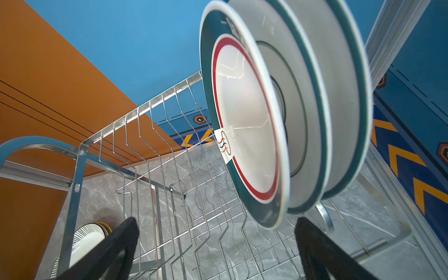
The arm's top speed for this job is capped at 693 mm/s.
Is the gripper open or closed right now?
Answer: The gripper is open, with its two dark fingers spread apart.
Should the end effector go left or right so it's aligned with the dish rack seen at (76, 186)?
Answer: Left.
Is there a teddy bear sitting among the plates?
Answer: No, there isn't.
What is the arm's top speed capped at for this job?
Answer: 693 mm/s
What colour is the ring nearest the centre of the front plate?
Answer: The ring is red.
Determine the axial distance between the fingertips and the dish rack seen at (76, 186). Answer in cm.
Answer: ~10.4cm.
